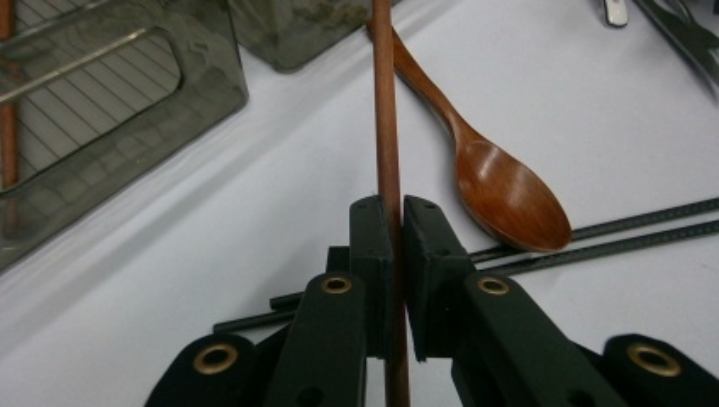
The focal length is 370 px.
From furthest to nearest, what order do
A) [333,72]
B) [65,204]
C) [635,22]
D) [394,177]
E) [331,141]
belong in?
[635,22] → [333,72] → [331,141] → [65,204] → [394,177]

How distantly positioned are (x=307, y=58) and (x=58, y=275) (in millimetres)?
165

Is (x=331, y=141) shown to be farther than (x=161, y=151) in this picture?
Yes

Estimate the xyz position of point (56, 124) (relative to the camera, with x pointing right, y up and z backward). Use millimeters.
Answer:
(-154, 40, -186)

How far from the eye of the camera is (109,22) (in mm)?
122

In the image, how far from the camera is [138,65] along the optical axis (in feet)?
0.694

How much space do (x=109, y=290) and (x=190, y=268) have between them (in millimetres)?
32

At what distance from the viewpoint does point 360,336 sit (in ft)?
0.191

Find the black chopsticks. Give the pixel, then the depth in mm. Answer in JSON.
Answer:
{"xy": [628, 241], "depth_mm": 175}

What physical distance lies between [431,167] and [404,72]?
66 millimetres

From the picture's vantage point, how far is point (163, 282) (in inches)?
5.95

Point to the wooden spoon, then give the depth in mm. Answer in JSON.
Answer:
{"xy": [499, 182], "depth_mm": 177}

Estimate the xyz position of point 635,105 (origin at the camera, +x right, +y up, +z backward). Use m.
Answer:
(0.172, 0.061, -0.228)

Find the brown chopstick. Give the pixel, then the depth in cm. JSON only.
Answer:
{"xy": [385, 128], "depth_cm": 11.3}

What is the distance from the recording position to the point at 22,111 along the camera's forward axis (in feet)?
0.621

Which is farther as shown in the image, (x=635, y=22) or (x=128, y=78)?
(x=635, y=22)

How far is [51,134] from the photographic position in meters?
0.183

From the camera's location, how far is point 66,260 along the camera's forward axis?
152mm

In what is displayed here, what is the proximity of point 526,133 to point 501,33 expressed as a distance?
94 millimetres

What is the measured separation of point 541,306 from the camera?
0.157 meters
